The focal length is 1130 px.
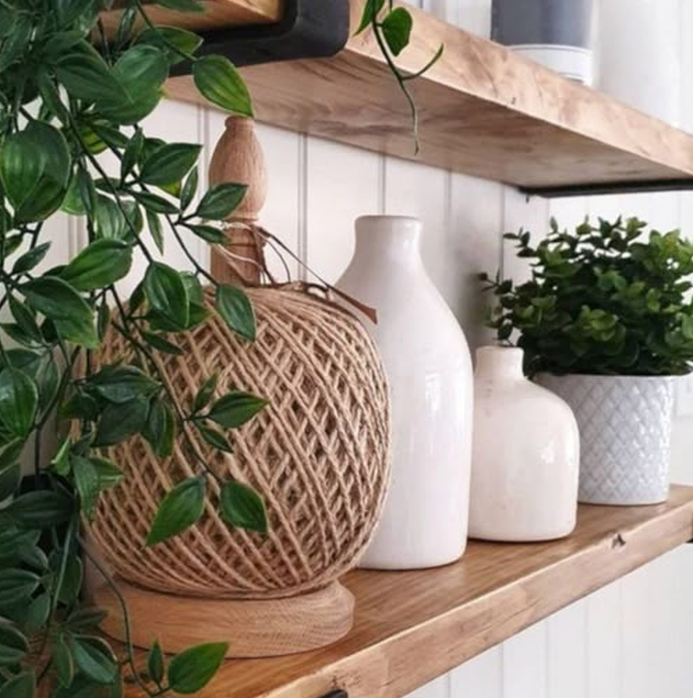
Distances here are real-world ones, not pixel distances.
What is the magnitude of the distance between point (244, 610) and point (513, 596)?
0.24 meters

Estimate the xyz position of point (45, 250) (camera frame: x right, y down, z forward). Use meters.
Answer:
(-0.12, -0.04, 0.45)

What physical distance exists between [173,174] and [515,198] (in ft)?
2.46

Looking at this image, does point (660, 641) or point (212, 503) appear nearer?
point (212, 503)

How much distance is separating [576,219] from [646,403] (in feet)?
0.98

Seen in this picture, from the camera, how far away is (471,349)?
3.47 feet

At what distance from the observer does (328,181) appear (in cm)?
86

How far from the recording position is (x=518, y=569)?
2.55 ft

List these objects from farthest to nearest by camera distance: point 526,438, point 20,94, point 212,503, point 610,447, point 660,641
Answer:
point 660,641, point 610,447, point 526,438, point 212,503, point 20,94

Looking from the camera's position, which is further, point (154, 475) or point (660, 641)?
point (660, 641)

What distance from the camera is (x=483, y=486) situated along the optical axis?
87 cm

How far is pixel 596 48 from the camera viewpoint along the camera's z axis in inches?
40.0

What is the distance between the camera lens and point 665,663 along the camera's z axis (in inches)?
60.9

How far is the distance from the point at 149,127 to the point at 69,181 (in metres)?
0.29

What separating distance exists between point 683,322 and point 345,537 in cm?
58

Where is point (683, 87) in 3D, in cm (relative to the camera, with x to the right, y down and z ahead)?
(47, -36, 158)

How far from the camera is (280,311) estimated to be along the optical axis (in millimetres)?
556

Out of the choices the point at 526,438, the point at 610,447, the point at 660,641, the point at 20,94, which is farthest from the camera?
the point at 660,641

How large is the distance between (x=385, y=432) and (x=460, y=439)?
20cm

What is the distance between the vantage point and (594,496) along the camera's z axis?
3.41 feet

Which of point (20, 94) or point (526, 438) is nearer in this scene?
point (20, 94)

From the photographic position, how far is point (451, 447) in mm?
766

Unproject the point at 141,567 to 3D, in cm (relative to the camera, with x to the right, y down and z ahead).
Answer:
(-10, 11, 55)
